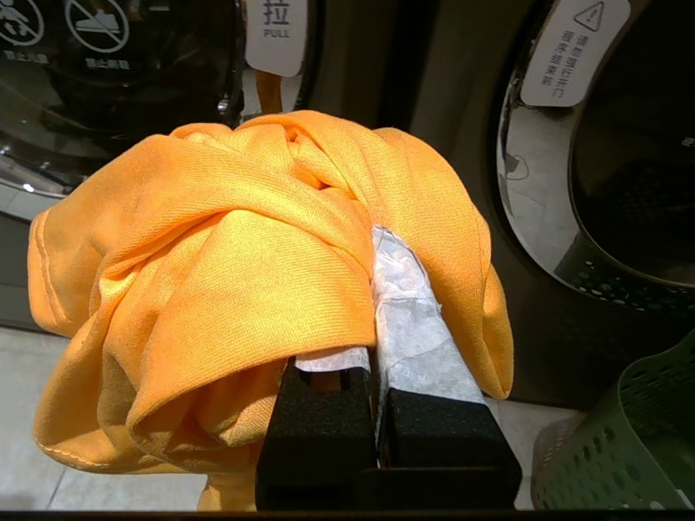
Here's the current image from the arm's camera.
### depth of the basket at pixel (665, 427)
78.2 centimetres.

### At what distance from the camera does point (620, 355) appear?
68.2 centimetres.

### So how far away from us is point (90, 102) in this picture?
45.8 centimetres.

### distance from camera to point (520, 394)?
79.5 centimetres.

### Find out if point (92, 165) is farther than 70 centimetres from the camera
No.

### Identify whichever of point (625, 218) and point (495, 92) lies farther from the camera.
Point (625, 218).

